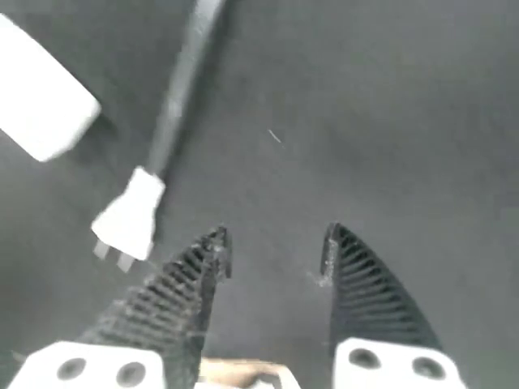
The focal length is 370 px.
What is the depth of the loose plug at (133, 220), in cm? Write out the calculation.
Actual span ~ 2.5 cm
Opposite edges: (107, 205), (153, 232)
Apparent span = sqrt((153 - 107)**2 + (232 - 205)**2) = 53 px
Depth = focal length * actual span / apparent span = 370 * 2.5 / 53 = 17.5 cm
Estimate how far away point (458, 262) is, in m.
0.184
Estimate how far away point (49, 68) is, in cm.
14.6
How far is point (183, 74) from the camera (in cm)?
15.1
